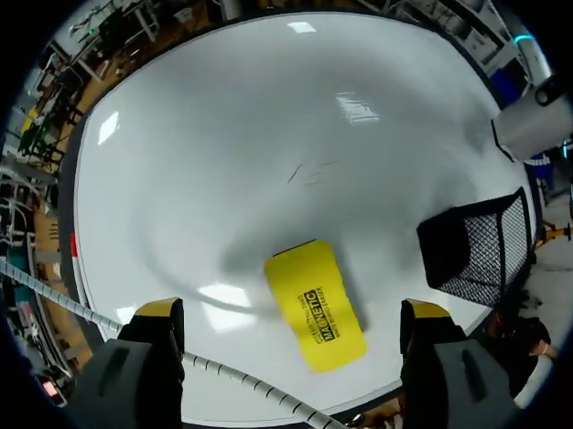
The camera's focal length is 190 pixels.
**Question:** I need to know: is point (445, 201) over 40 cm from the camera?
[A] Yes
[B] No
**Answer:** B

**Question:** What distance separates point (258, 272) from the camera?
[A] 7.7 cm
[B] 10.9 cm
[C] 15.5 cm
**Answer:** C

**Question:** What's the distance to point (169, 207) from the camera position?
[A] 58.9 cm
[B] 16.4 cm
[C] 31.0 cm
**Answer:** B

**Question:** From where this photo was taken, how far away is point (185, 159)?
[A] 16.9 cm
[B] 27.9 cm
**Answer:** A

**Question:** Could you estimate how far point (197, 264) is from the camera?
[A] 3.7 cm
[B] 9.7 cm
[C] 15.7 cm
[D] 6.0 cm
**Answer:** C

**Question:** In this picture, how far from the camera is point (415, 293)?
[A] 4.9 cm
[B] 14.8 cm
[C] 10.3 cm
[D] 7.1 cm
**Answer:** B

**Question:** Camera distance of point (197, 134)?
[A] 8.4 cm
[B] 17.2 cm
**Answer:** B

